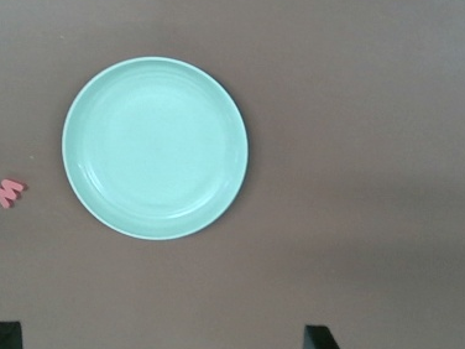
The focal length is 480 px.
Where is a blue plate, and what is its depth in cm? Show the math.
Position in the image: (155, 137)
Opposite edges: (89, 82), (220, 213)
Apparent span = √((220 − 89)² + (213 − 82)²) = 185 px
True span ≈ 19.9 cm
Distance from the camera = focal length × true span / apparent span = 480 × 19.9 / 185 = 51.6 cm
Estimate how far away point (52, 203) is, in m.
0.56
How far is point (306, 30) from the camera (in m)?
0.50
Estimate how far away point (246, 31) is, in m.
0.51
